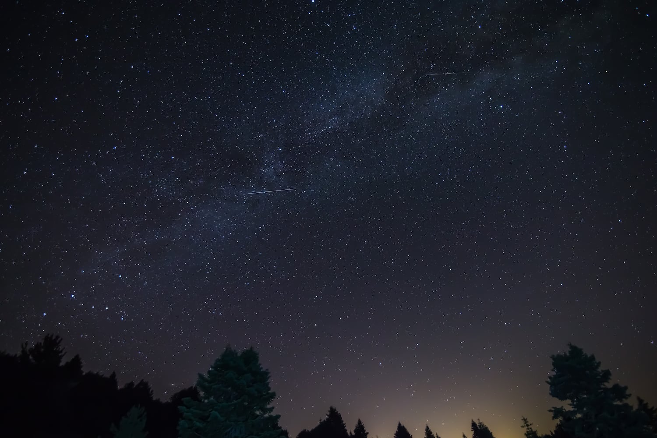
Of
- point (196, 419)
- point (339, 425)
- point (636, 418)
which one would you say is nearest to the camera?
point (196, 419)

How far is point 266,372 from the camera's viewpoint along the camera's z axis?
12.6 meters

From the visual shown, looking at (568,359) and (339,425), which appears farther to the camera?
(339,425)

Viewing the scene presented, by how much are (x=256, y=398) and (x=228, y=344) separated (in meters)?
2.28

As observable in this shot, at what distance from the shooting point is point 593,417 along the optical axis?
16.0 m

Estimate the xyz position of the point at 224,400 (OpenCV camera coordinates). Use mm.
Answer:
(-3900, 6819, 11945)

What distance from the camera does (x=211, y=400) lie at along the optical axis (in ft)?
39.2

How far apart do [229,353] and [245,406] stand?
6.59 feet

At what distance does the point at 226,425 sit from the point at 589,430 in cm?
1797

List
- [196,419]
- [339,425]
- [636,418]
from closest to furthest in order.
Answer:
[196,419]
[636,418]
[339,425]

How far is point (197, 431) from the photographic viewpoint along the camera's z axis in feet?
37.7

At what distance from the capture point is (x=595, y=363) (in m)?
17.0

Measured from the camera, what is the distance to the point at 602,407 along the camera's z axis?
1611cm

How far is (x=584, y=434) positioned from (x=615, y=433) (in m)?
1.27

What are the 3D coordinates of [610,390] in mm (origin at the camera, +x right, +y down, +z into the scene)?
(14487, 8777, 16281)

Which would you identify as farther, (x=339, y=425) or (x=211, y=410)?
(x=339, y=425)

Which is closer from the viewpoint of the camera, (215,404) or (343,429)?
(215,404)

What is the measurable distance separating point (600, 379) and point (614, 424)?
198 centimetres

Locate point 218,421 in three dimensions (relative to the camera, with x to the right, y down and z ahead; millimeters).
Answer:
(-3877, 7158, 11211)

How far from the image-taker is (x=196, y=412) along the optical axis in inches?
456

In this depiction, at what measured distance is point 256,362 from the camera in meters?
12.7

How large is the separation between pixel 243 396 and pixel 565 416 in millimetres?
17292

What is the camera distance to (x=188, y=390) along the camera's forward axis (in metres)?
21.2
